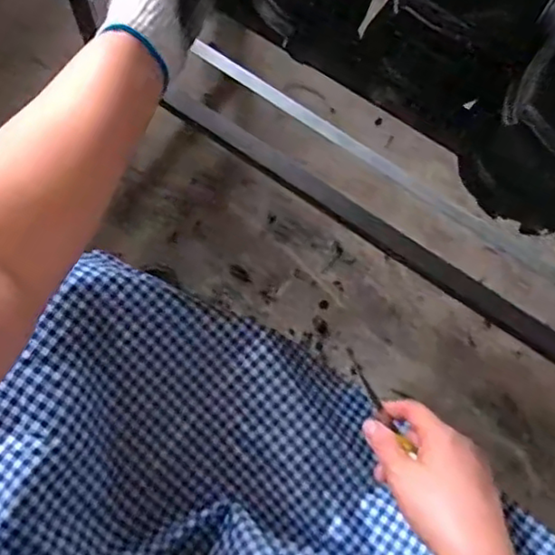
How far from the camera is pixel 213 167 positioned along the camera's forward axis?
107.6cm

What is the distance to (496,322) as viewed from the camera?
1041mm

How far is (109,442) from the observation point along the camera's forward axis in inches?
19.70

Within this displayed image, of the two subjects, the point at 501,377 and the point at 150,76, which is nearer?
the point at 150,76

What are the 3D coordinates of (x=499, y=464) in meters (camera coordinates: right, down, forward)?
(0.335, 0.280, 1.031)

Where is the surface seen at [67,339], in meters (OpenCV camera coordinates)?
(-0.161, 0.047, 0.475)

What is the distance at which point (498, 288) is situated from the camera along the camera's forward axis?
104.9cm

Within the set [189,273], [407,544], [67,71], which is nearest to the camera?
[67,71]

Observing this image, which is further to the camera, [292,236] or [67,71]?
[292,236]

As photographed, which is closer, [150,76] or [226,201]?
[150,76]

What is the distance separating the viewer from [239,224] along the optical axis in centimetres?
106.4

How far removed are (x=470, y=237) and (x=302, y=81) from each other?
1.281 feet

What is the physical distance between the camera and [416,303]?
1067mm

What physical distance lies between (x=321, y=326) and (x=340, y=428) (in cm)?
46.2

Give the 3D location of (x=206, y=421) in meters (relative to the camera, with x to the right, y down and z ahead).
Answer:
(-0.061, 0.120, 0.546)

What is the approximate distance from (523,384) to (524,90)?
0.673m

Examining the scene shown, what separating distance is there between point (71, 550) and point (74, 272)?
0.653 feet

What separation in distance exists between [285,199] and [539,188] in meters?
0.640

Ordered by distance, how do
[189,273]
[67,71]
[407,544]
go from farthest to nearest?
[189,273]
[407,544]
[67,71]

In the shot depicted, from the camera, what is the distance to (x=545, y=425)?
1.010 meters

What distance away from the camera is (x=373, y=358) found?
40.55 inches

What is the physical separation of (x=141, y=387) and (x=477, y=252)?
69.9 cm

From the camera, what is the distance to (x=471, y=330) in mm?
1050
